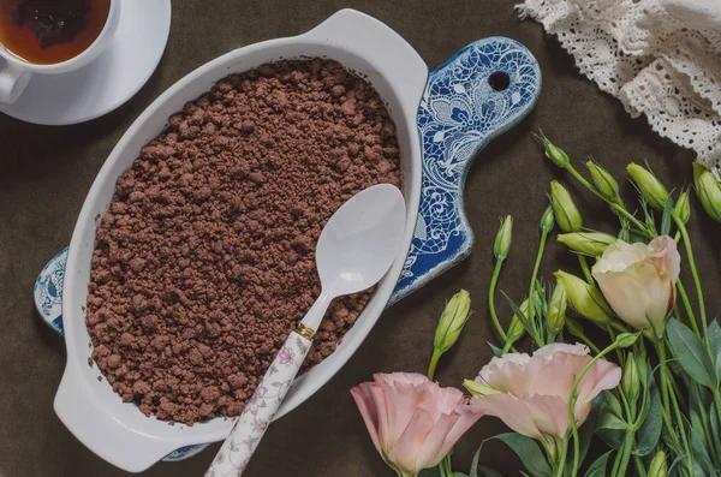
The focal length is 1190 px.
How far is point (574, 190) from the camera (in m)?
0.70
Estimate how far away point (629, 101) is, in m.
0.69
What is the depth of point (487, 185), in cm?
69.8
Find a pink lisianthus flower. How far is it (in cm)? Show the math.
Position in the image: (543, 389)
Edges: (472, 404), (620, 375)
Apparent size = √((620 − 472)² + (404 − 375)²) = 151 px
True size ≈ 7.6 cm
Depth = focal length × true size ÷ apparent size = 1190 × 7.6 ÷ 151 = 59.9 cm
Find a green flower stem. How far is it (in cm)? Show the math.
Position in the image: (672, 405)
Edges: (656, 343), (691, 475)
Apparent size = √((691 − 656)² + (475 − 343)²) = 137 px
True size ≈ 7.7 cm
Depth = focal length × true size ÷ apparent size = 1190 × 7.7 ÷ 137 = 66.9 cm
